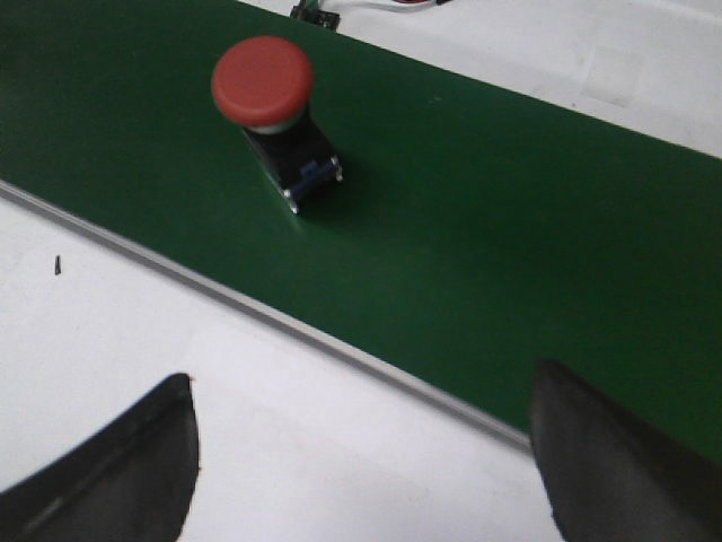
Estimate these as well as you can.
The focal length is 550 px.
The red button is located 0.134 meters from the end effector's fingertips.
